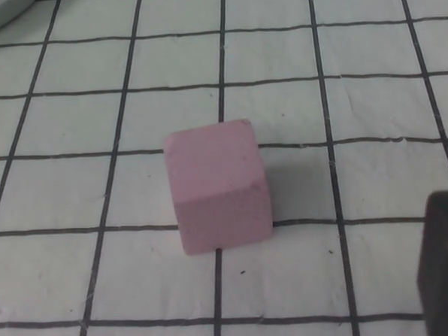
required jaw opening for the pink cube = 3 centimeters
the pink cube distance from viewpoint = 24 centimeters
